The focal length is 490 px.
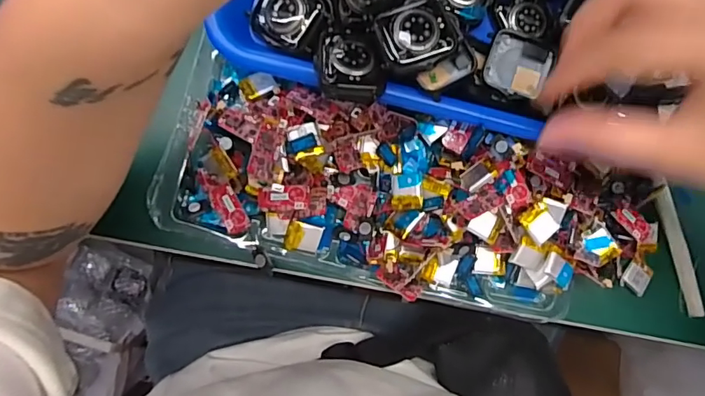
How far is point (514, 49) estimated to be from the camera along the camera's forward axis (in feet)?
0.942

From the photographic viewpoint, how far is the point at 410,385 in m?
0.368

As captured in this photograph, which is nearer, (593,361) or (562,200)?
(562,200)

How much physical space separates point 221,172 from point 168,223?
0.138 ft

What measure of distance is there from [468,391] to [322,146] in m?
0.259

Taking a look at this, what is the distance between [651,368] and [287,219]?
67.7cm

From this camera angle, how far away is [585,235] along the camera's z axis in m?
0.305

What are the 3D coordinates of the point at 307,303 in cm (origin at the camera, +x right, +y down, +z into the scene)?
(-4.5, 10.6, 50.3)

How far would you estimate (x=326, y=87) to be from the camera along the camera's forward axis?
0.860 feet

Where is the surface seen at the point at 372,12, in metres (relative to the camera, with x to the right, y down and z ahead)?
(0.012, -0.103, 0.272)

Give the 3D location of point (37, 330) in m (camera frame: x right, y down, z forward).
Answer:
(-0.134, 0.057, 0.226)

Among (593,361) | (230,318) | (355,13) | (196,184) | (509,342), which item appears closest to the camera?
(355,13)

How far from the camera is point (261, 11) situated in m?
0.282

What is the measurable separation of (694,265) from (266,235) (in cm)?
28.7

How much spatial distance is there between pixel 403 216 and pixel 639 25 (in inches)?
6.17

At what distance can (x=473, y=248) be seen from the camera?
305mm

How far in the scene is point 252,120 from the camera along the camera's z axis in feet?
0.938

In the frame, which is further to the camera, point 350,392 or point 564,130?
point 350,392

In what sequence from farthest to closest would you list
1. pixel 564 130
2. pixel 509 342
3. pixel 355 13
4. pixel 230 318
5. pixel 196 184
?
pixel 230 318
pixel 509 342
pixel 196 184
pixel 355 13
pixel 564 130

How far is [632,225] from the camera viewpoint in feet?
0.952

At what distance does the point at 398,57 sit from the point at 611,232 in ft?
0.570

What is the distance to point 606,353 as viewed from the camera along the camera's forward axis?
75.3 centimetres

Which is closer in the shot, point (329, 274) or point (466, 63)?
point (466, 63)
